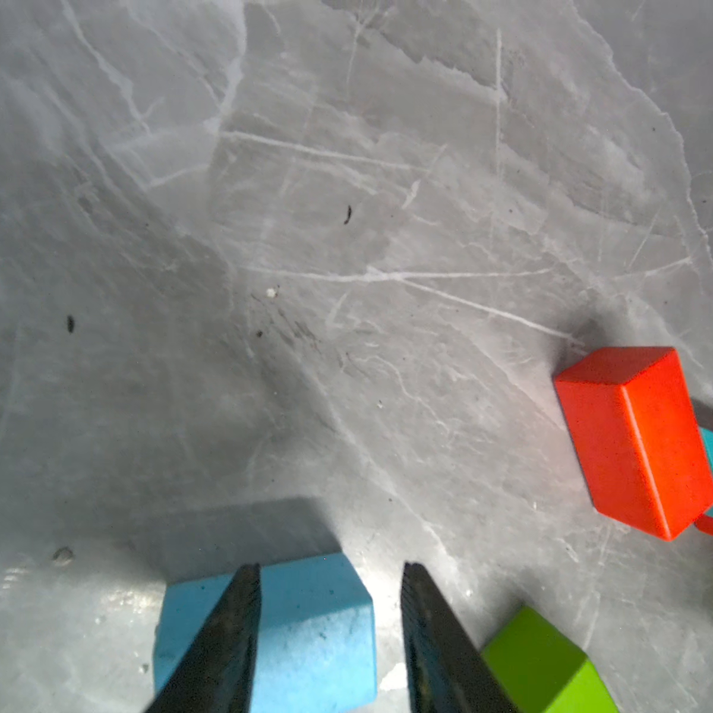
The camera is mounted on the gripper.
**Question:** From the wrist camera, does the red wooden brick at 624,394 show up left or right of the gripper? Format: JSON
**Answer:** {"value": "right"}

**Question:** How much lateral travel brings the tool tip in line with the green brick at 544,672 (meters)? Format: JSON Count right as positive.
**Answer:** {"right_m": 0.068}

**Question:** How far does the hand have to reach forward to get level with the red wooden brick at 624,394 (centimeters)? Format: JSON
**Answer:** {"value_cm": 5.4}

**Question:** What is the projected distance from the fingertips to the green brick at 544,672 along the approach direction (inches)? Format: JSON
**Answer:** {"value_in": 0.5}

